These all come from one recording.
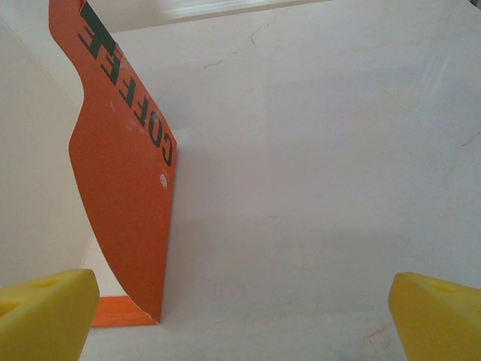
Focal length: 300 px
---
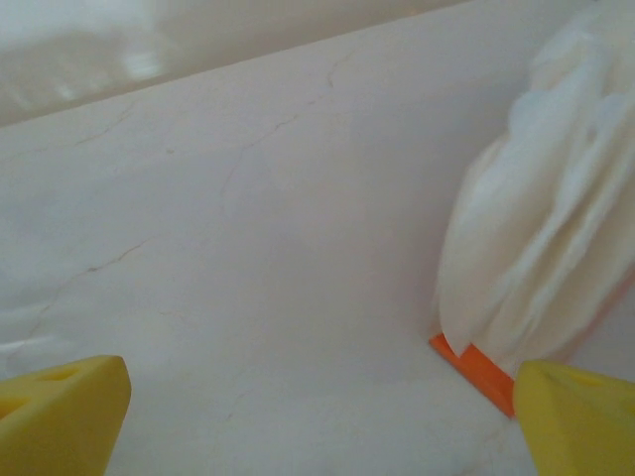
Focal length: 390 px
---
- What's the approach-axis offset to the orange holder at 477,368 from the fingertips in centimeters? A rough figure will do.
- 8 cm
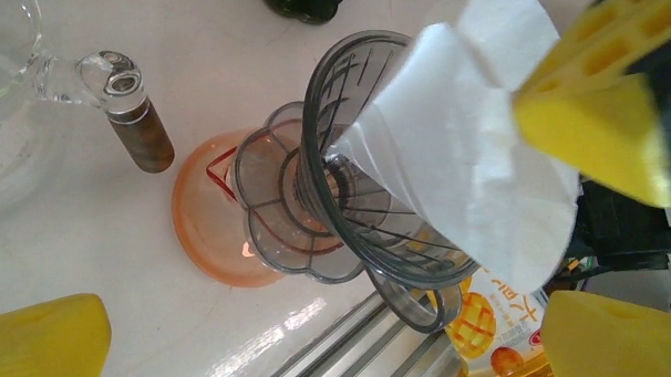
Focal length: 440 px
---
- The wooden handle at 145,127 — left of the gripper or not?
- Yep
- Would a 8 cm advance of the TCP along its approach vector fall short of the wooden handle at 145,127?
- Yep
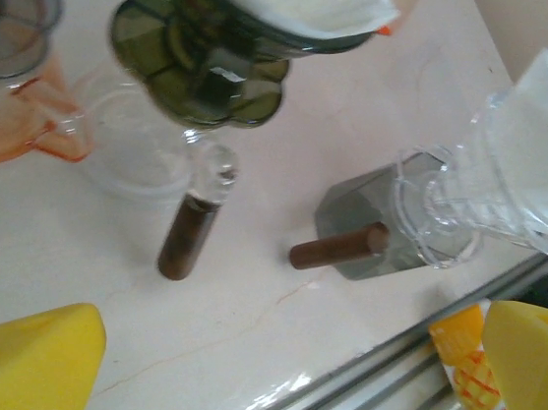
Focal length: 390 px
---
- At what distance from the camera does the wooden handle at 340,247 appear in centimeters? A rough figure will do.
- 26 cm
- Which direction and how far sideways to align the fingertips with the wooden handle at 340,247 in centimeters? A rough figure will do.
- Right by 3 cm
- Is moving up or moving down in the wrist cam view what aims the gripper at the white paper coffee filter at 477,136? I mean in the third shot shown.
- Up
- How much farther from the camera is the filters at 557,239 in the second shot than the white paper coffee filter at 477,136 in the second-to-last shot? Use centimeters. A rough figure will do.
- 3 cm
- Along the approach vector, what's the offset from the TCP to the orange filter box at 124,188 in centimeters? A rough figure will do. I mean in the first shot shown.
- 5 cm
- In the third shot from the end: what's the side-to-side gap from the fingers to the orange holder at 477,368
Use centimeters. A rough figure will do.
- Right by 8 cm
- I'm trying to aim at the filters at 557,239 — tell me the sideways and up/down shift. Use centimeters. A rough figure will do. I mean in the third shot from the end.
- Right by 10 cm, up by 0 cm
